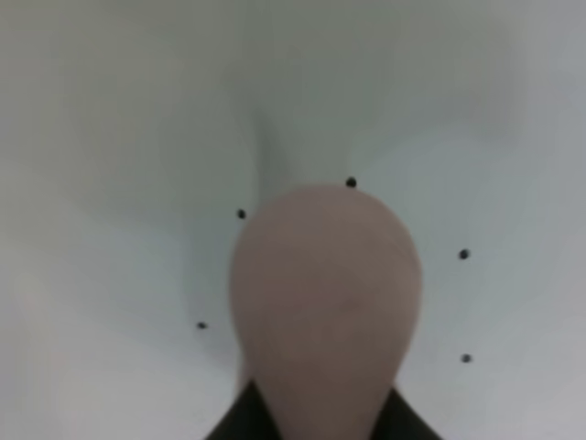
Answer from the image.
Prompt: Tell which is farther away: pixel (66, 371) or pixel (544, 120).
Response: Pixel (66, 371).

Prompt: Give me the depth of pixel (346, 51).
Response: 131 mm.

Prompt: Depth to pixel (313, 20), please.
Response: 130 mm.

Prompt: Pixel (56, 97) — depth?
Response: 136 mm.

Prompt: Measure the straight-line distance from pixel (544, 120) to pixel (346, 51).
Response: 50 mm.

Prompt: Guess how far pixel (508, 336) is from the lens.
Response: 147 mm.

